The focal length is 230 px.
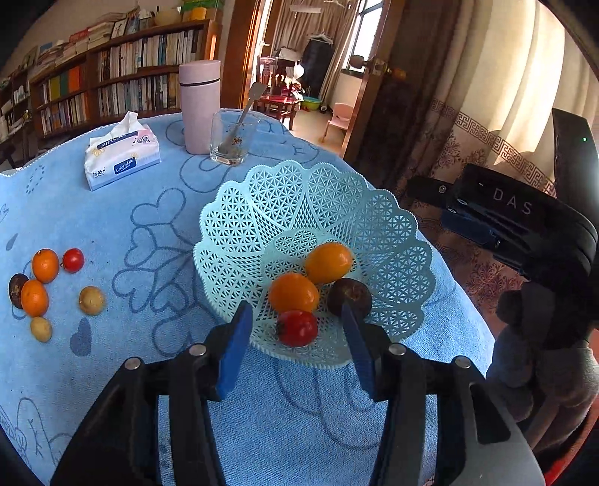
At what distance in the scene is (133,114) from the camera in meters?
0.280

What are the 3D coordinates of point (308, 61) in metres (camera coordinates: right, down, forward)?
(0.211, -3.451, 3.255)

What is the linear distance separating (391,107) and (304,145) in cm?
70.6

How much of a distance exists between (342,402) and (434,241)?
2.336 feet

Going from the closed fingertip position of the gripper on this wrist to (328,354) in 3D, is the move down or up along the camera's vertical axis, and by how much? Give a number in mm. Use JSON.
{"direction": "down", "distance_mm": 39}

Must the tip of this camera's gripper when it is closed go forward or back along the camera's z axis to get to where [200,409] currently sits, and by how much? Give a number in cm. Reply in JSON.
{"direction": "back", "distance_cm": 8.3}

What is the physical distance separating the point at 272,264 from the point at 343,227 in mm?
96

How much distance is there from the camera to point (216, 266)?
181 millimetres

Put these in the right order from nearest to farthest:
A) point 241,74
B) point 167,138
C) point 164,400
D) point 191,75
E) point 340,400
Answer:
point 164,400 → point 340,400 → point 191,75 → point 167,138 → point 241,74

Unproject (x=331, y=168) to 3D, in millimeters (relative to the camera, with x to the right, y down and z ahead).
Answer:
(40, -91, 258)

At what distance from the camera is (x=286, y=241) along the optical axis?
247 mm

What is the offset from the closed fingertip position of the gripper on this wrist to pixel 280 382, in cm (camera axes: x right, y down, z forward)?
(-1.3, 7.1, 2.6)

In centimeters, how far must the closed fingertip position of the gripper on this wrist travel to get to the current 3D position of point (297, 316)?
2.2

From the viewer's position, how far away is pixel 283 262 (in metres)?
0.230

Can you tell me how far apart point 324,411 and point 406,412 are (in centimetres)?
13.0

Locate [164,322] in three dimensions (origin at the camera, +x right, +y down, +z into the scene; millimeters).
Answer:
(-111, 63, 164)

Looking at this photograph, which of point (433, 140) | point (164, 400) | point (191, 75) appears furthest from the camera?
point (433, 140)

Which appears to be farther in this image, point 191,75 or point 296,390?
point 191,75

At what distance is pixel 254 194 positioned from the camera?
0.778 ft

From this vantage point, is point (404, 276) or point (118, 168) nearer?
point (404, 276)

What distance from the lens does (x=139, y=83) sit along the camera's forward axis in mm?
823

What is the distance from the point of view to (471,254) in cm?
51.5

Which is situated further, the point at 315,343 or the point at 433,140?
the point at 433,140

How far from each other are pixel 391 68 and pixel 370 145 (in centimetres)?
45.2

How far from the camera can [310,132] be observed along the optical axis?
2797mm

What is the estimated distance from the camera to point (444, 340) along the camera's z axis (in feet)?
0.619

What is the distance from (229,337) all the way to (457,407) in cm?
8.6
